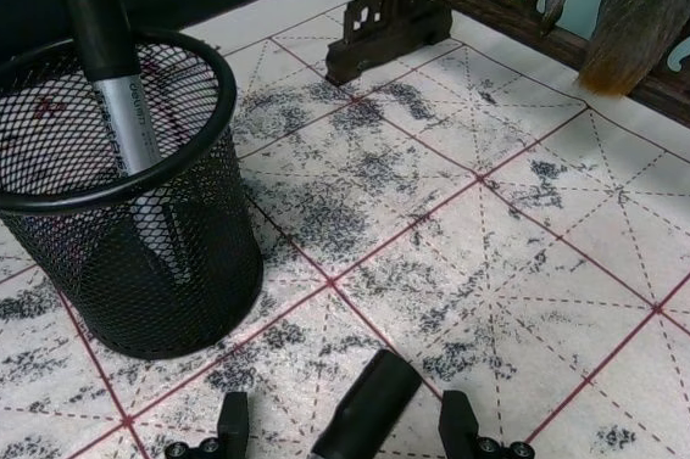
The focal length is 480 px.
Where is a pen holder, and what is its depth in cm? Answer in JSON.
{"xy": [120, 244], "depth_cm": 14.5}
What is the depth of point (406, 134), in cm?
27.6
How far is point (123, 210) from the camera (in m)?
0.134
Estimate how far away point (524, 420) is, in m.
0.179
